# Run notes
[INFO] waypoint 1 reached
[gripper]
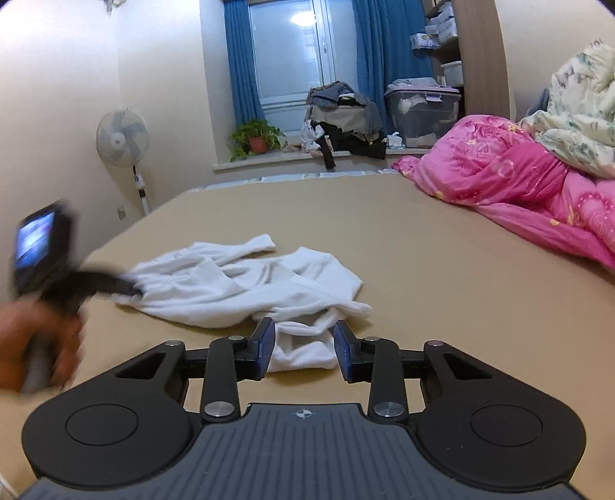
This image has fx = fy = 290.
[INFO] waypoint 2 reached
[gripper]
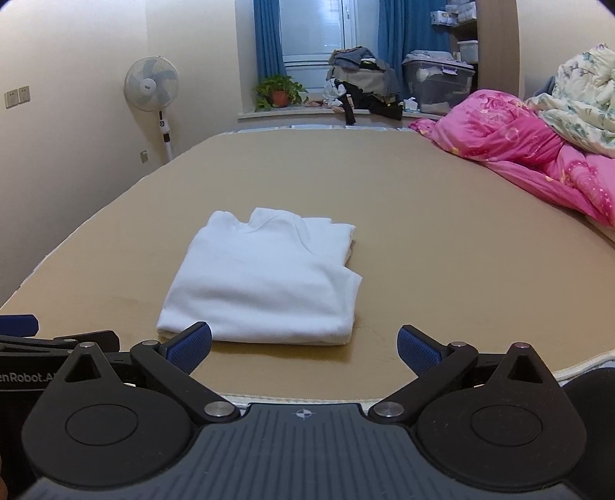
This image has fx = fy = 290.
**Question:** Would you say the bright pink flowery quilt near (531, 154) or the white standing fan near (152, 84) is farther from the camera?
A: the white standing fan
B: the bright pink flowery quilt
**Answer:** A: the white standing fan

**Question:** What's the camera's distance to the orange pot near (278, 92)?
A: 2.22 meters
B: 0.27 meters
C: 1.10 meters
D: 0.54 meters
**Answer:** A: 2.22 meters

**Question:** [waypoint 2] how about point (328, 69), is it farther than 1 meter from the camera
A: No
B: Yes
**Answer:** B: Yes

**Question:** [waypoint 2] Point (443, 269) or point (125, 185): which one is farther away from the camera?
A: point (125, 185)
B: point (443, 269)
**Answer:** A: point (125, 185)

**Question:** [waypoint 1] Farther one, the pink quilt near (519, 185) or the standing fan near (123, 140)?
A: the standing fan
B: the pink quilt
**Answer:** A: the standing fan

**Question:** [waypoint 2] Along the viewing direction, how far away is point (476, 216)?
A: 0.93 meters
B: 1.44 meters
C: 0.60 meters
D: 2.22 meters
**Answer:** C: 0.60 meters

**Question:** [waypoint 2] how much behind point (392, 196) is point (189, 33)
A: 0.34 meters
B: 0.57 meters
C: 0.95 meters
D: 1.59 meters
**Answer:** C: 0.95 meters

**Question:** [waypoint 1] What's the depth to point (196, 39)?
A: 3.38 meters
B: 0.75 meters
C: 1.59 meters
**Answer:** C: 1.59 meters

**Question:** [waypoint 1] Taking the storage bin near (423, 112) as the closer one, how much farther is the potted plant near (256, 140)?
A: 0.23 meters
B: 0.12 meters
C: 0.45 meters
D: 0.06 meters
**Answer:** C: 0.45 meters

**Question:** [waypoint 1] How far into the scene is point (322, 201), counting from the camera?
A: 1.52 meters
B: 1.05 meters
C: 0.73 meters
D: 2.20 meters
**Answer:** B: 1.05 meters

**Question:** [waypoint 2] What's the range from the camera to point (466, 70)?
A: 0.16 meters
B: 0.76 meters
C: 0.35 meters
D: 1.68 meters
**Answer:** D: 1.68 meters

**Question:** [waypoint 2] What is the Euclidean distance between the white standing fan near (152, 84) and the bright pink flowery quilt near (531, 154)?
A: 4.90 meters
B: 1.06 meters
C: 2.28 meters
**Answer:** C: 2.28 meters

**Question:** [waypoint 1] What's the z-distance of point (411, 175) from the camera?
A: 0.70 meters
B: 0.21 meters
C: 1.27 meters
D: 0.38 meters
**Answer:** C: 1.27 meters

